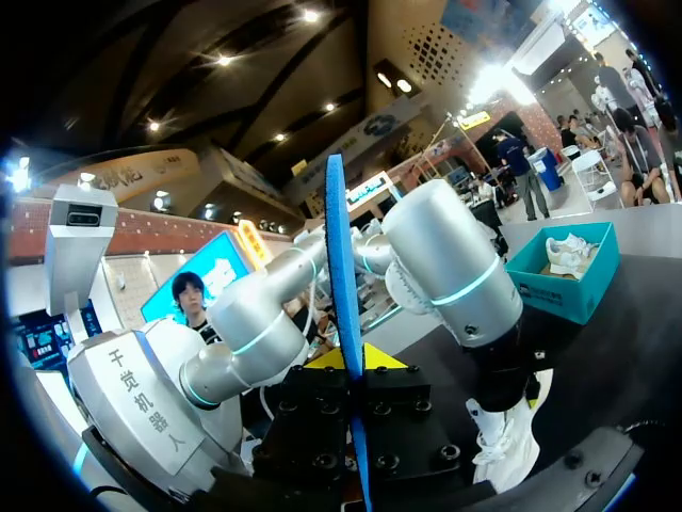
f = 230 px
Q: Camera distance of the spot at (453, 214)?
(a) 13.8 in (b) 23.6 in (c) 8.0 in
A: c
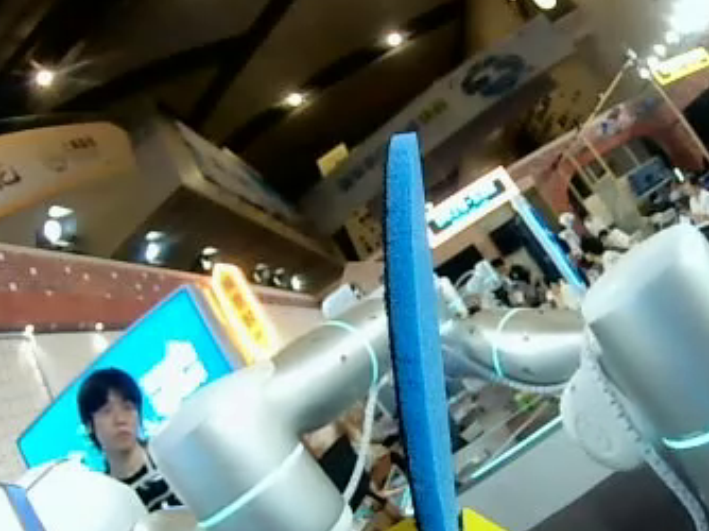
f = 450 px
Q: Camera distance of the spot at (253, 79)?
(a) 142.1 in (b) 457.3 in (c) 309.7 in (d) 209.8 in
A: d
